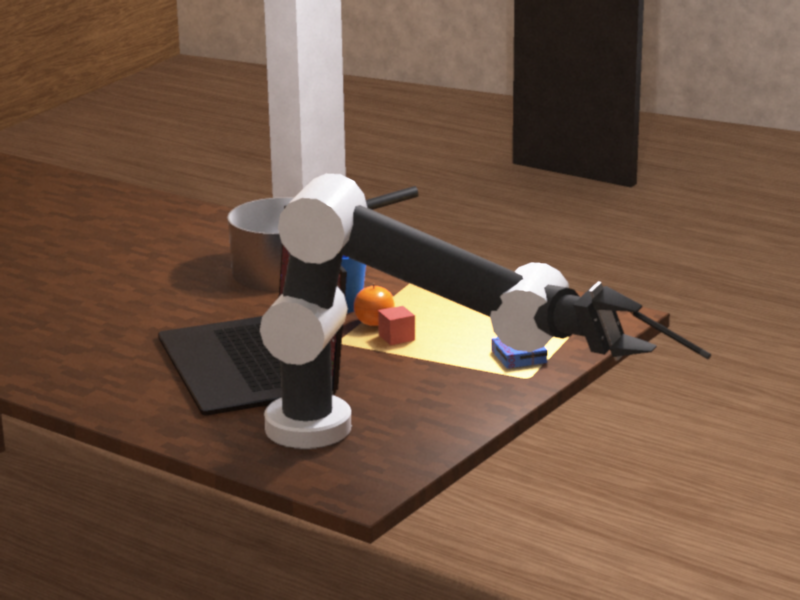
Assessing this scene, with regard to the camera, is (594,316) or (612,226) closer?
(594,316)

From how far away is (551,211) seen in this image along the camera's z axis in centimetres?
551.0

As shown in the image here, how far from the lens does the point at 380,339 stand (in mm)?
3067

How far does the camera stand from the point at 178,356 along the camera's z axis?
2.986m

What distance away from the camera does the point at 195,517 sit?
377.8 cm

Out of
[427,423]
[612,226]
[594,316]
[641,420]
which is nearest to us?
[594,316]

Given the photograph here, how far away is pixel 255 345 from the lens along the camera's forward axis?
3021 millimetres

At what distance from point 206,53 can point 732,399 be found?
3.628 meters

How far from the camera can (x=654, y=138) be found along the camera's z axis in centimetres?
618.3

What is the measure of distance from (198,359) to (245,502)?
92.6 centimetres

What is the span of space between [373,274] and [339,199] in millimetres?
790

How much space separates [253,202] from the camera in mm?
3395

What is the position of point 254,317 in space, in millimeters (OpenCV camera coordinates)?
(-258, 31, 3135)

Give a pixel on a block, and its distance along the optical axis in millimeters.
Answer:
(396, 325), 3033 millimeters

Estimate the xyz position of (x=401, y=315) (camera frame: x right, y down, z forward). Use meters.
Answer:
(0.003, 0.027, 3.041)

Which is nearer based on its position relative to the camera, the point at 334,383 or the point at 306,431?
the point at 306,431

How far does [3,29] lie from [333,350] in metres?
3.830

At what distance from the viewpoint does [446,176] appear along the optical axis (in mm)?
5835
